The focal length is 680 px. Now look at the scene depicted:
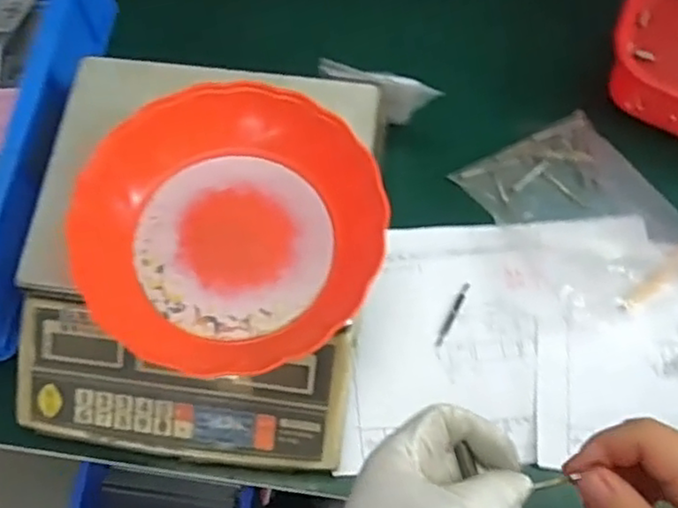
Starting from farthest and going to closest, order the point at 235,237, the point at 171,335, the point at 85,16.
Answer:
1. the point at 85,16
2. the point at 235,237
3. the point at 171,335

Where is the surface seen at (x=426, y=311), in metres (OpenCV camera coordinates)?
(0.075, 0.050, 0.591)

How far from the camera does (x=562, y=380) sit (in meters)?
0.567

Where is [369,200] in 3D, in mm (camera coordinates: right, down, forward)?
(20, -36, 462)

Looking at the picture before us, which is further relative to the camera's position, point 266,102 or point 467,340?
point 467,340

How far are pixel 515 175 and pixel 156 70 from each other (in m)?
0.331

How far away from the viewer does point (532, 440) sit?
549 mm

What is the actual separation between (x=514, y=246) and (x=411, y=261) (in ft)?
0.296

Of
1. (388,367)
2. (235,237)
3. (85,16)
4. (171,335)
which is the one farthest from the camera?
(85,16)

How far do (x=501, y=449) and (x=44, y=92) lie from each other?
1.528 feet

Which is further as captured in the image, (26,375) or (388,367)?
(388,367)

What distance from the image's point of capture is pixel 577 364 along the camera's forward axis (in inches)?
22.51

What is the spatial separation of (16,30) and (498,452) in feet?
1.944

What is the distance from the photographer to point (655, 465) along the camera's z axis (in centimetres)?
29.9

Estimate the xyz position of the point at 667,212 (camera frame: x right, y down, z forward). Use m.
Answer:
(0.279, -0.034, 0.602)

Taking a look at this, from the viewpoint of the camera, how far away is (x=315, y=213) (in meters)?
0.497

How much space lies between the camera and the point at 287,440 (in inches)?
19.98

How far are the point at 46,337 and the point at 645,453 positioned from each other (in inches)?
16.25

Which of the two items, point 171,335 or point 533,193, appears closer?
point 171,335

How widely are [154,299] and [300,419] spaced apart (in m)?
0.142

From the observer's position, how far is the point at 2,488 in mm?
1378

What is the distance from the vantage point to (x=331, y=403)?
0.500 meters

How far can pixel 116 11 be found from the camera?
0.702 metres
